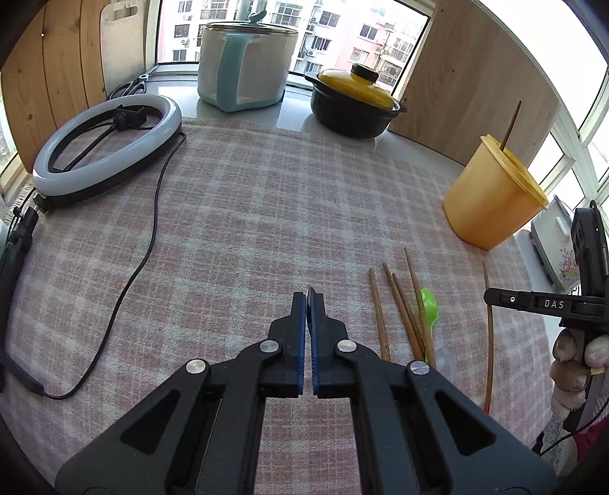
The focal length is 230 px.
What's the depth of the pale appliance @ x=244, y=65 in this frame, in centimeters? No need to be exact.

26 cm

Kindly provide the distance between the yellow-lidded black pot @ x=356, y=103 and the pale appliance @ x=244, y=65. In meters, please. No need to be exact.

0.18 m

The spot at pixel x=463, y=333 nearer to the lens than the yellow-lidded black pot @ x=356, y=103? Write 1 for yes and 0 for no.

1

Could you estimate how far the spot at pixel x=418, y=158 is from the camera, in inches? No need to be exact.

17 in

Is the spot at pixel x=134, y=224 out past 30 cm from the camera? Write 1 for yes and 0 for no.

0

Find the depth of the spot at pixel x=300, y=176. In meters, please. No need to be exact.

0.28 m

